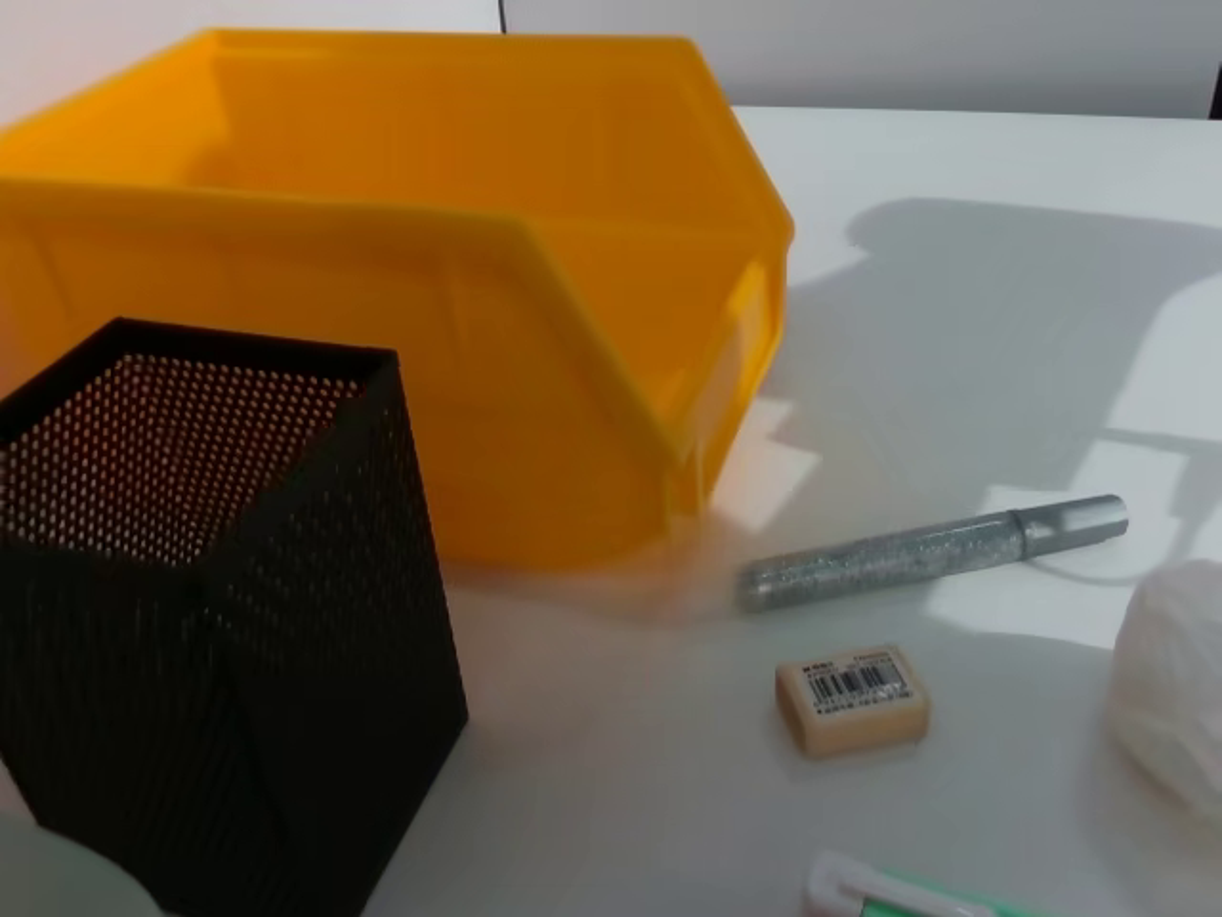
[request] Measuring sideways from the pen holder at (235, 707), which edge of the frame, left or right, could a ruler reach only in the longest distance?
[reply] right
[request] Trimming one side off the image so that the pen holder at (235, 707) stays in, which side goes, the right or left?
[reply] right
